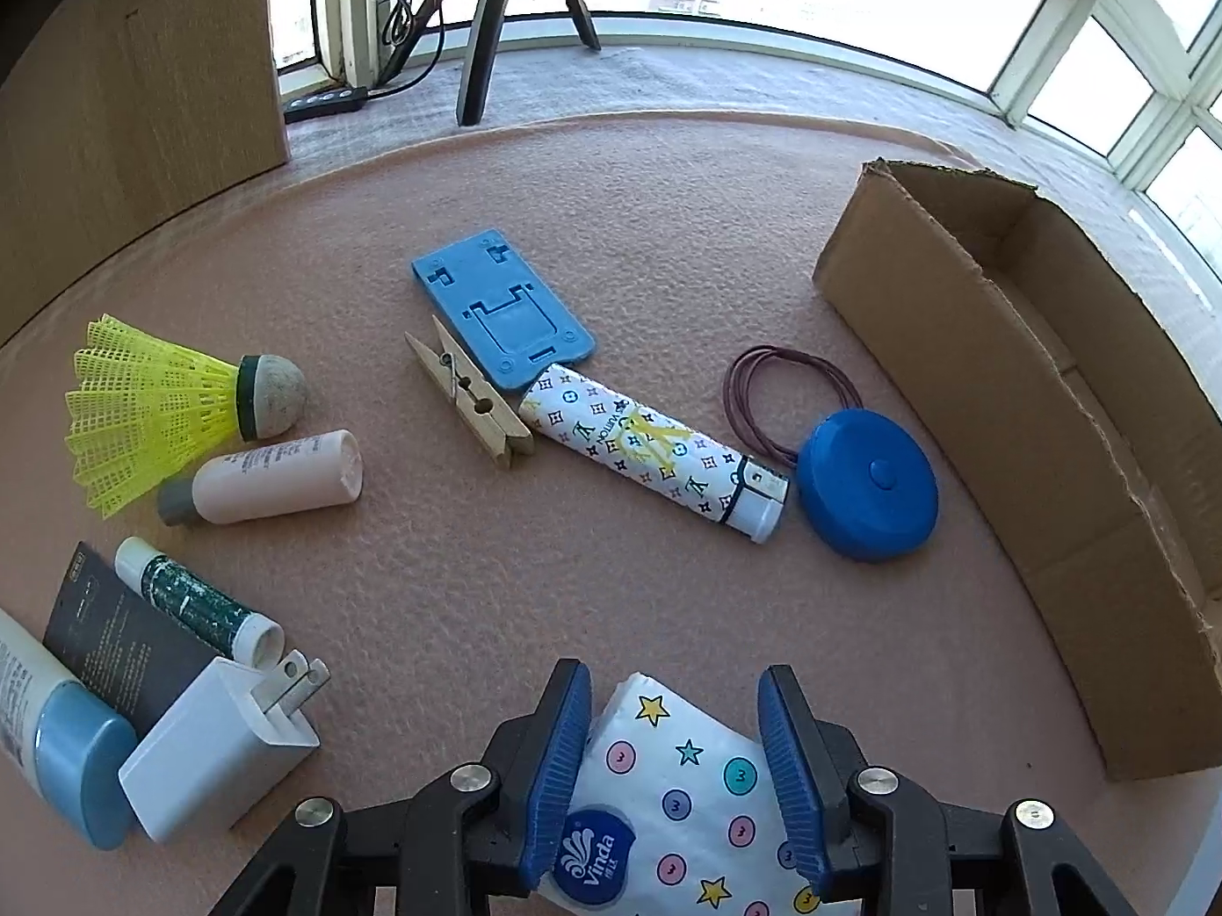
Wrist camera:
Compare the depth of the tissue pack at (698, 848) and the patterned white cylinder at (654, 453); which is closer to the camera?
(A) the tissue pack
(B) the patterned white cylinder
A
Compare the depth of the desk at (514, 602) and the blue phone stand at (505, 313); which is closer to the camera?
(A) the blue phone stand
(B) the desk
B
Looking at this picture, how long is the patterned white cylinder at (654, 453)?
(A) 17.6 centimeters
(B) 1.7 centimeters
(C) 8.1 centimeters
(D) 3.7 centimeters
C
How far do you reckon the desk at (514, 602) is from the blue tape measure at (870, 488)?
(A) 23.4 centimeters
(B) 10.7 centimeters
(C) 2.3 centimeters
(D) 4.9 centimeters
B
what is distance of the blue tape measure at (870, 488) to the camera
(A) 9.0 centimeters
(B) 15.6 centimeters
B
